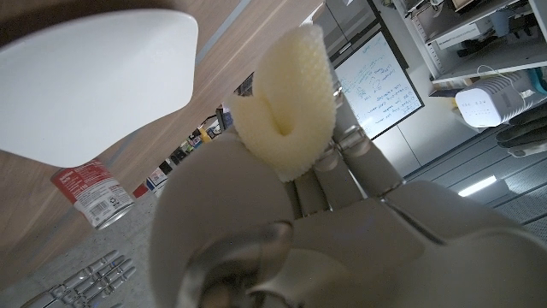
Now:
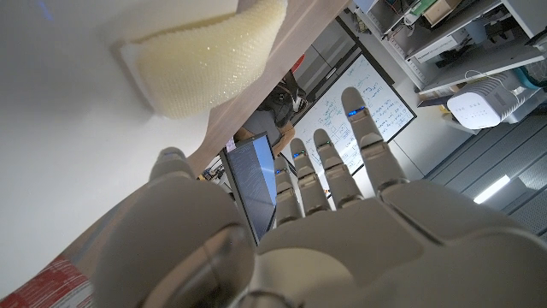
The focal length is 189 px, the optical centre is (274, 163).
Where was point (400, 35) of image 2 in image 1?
[425, 15]
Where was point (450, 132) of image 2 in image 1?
[457, 126]
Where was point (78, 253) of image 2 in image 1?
[107, 162]
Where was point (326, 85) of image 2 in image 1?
[338, 60]
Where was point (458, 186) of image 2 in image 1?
[449, 180]
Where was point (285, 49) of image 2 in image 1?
[265, 33]
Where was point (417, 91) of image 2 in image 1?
[432, 79]
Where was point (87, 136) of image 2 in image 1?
[122, 86]
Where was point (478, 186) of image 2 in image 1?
[466, 183]
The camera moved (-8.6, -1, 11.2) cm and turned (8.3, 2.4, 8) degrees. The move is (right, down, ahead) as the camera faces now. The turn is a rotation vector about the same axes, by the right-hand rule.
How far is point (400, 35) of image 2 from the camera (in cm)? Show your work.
Same point in image 1: (425, 15)
Lens distortion: small, but non-square pixels can throw off triangulation
Estimated depth ≈ 180.6 cm
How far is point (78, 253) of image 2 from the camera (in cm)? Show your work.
Same point in image 1: (107, 162)
Lens distortion: small, but non-square pixels can throw off triangulation
Estimated depth ≈ 25.8 cm
